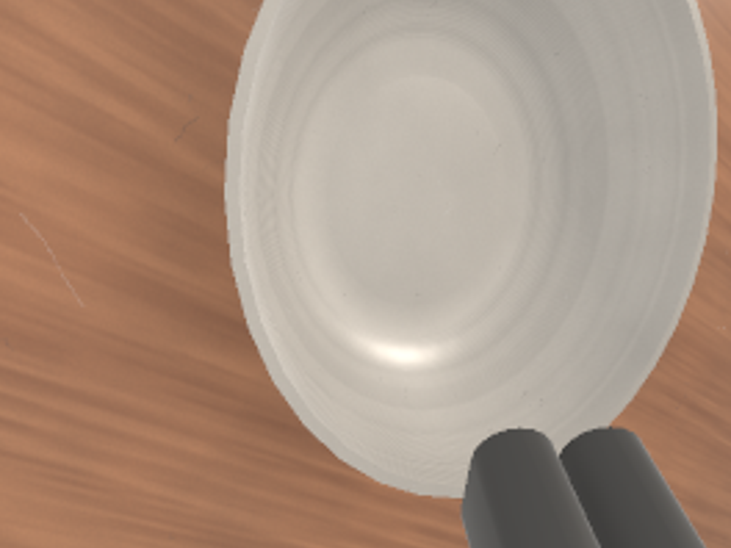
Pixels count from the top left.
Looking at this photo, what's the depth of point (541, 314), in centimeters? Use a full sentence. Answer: Point (541, 314) is at a depth of 22.0 cm.
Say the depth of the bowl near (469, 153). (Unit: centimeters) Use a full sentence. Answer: From the viewpoint of this photo, the bowl near (469, 153) is 21.0 cm away.
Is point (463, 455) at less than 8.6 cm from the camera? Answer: no
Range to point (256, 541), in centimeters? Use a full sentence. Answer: Relative to the camera, point (256, 541) sits at a depth of 18.6 cm.
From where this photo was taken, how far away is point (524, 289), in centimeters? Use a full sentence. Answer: Point (524, 289) appears at a camera distance of 22.2 cm.
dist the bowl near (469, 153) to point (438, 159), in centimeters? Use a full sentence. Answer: As the crow flies, the bowl near (469, 153) to point (438, 159) is 1.1 cm.
